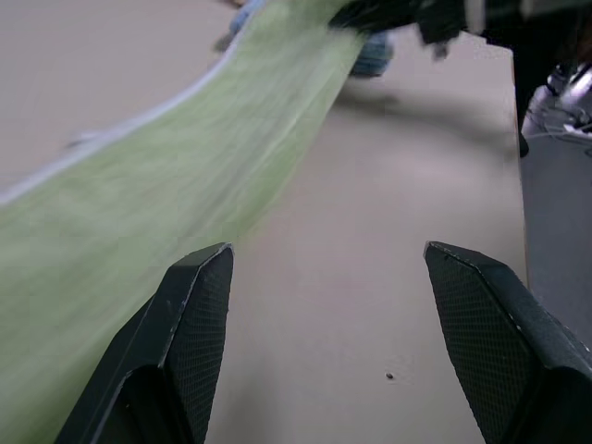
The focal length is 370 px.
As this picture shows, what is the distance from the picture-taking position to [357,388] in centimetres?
13.8

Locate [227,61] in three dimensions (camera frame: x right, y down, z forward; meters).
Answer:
(-0.054, -0.127, 0.283)

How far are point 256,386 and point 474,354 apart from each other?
0.082 metres

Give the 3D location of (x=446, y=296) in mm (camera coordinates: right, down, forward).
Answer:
(37, 18, 90)

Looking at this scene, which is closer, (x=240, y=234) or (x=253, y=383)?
(x=253, y=383)

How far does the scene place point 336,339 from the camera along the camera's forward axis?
6.00 inches

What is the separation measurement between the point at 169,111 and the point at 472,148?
23.2 centimetres

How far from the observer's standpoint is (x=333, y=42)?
279mm

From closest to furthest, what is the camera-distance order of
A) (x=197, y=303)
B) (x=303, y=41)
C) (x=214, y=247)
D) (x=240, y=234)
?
(x=197, y=303) → (x=214, y=247) → (x=240, y=234) → (x=303, y=41)

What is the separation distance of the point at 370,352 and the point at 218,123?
6.77 inches

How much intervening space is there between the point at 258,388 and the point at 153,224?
0.097 meters

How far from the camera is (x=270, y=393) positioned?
0.428ft

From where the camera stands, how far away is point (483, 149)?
0.293 metres

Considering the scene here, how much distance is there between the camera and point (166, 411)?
6.0 cm

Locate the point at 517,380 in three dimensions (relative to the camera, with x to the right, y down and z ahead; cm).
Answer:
(3.8, 2.7, 6.1)

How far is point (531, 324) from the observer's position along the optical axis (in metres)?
0.061

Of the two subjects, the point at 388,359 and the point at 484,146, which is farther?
the point at 484,146

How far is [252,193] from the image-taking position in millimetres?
204

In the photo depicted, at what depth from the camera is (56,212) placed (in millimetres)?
180

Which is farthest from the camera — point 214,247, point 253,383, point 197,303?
point 253,383

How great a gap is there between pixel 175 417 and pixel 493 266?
6.7 cm

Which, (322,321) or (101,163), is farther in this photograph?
(101,163)

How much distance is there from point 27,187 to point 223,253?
0.530 ft
